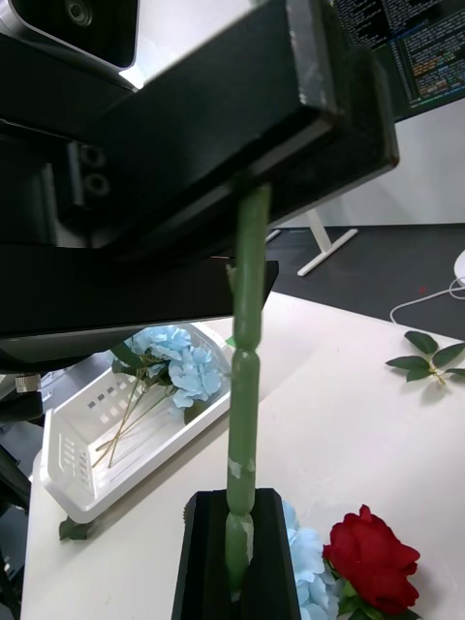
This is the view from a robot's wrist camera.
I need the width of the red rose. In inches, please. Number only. 2.2
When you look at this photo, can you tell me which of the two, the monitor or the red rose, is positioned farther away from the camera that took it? monitor
